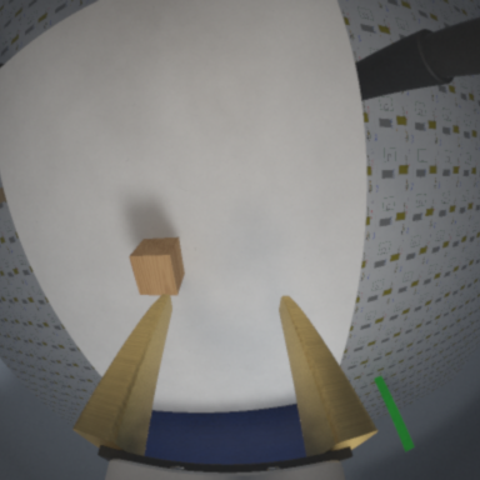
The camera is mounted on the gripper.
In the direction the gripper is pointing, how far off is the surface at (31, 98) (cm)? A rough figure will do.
13 centimeters forward.
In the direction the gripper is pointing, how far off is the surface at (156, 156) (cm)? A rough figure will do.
13 centimeters forward.
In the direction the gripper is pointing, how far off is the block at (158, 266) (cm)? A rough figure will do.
7 centimeters forward.
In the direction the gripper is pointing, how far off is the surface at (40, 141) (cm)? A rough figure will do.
13 centimeters forward.
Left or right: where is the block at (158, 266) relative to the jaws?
Hmm, left.
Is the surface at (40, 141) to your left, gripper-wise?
yes
